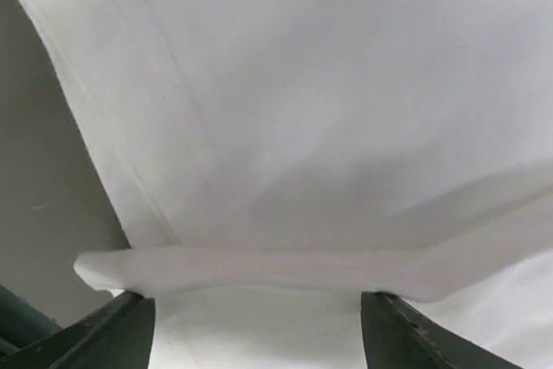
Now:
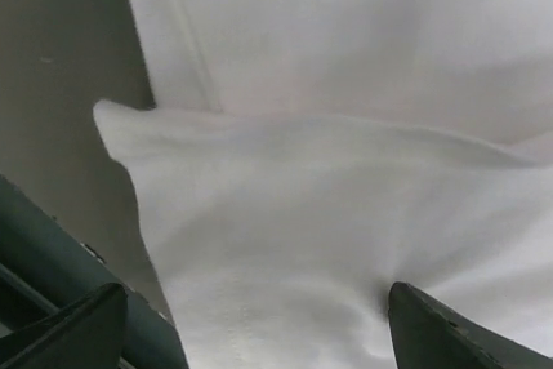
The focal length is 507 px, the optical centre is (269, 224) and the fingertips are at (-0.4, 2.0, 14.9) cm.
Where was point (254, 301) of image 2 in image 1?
out of view
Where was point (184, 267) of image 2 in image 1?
[168, 362]
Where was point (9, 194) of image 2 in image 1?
[18, 299]
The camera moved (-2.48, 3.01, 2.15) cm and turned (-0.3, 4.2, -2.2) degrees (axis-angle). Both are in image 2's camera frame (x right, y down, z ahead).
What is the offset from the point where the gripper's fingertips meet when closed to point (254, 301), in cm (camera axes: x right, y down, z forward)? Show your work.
In image 1: out of view, so can't triangulate
Depth by eye ≈ 15.6 cm
Right of the camera = (x - centre x) × depth / focal length = (254 - 269) × 15.6 / 507 = -0.5 cm
Down from the camera = (y - centre y) × depth / focal length = (301 - 224) × 15.6 / 507 = 2.4 cm
Offset = (right, down, depth) - fingertips = (-0.5, 2.4, 15.6) - (-0.4, 2.0, 14.9) = (-0.1, 0.4, 0.7) cm
Between the fingers? yes
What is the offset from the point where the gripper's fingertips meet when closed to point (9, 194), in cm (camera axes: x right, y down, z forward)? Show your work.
In image 1: (18, 299)
Lens distortion: small
Corrected for the turn = (18, 299) rotated by (0.3, -4.2, 2.2) degrees = (-33, 288)
Disparity in y = 288 - 194 = 94 px
Pixels from centre = 288 - 224 = 64 px
Depth = (focal length × move down - pixels from centre × move ahead) / disparity = (507 × 3.01 - 64 × 2.15) / 94 = (1526.07 - 137.6) / 94 = 1388.47 / 94 = 14.8 cm
Right of the camera = (x - centre x) × depth / focal length = (9 - 269) × 14.8 / 507 = -7.6 cm
Down from the camera = (y - centre y) × depth / focal length = (194 - 224) × 14.8 / 507 = -0.9 cm
Offset = (right, down, depth) - fingertips = (-7.6, -0.9, 14.8) - (-0.4, 2.0, 14.9) = (-7.2, -2.9, -0.1) cm
Between the fingers? no
